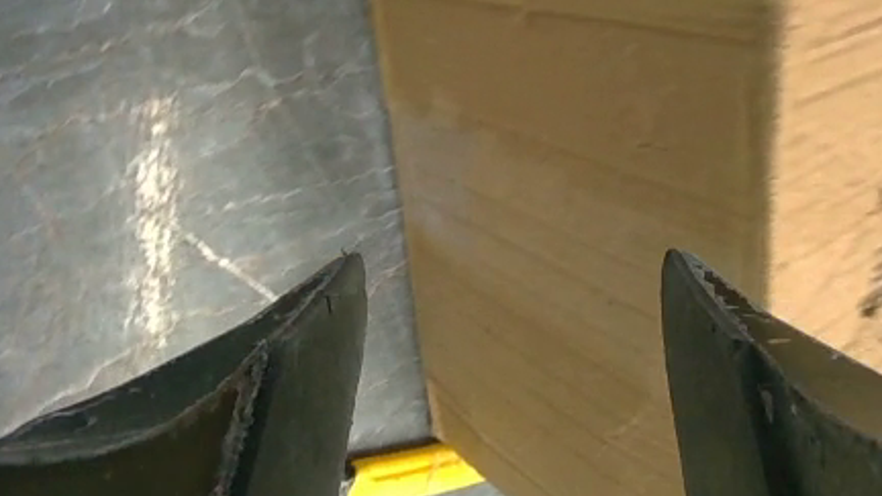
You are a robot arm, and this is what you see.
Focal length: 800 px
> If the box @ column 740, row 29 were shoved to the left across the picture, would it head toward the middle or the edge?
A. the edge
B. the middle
B.
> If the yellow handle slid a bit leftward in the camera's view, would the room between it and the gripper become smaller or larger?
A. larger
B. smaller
A.
